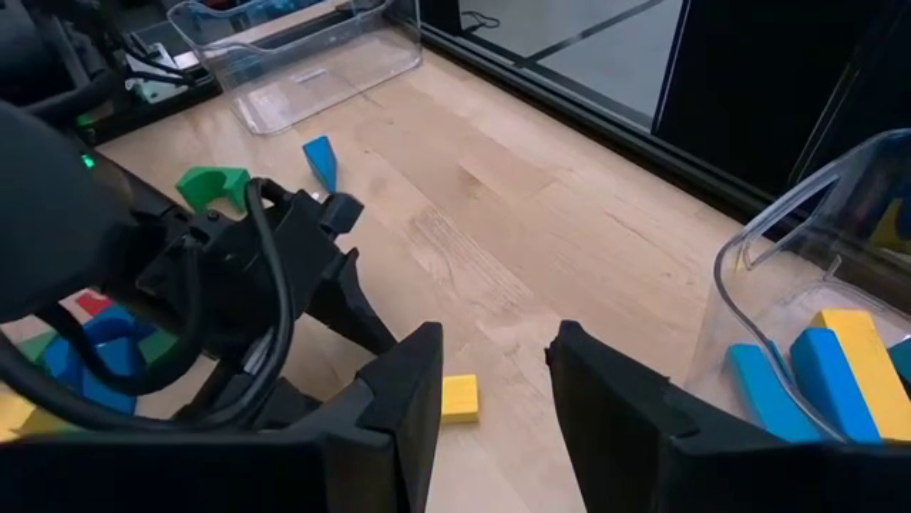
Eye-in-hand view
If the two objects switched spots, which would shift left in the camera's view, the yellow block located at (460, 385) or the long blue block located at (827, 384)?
the long blue block

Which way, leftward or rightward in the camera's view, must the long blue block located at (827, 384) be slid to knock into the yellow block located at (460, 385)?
leftward

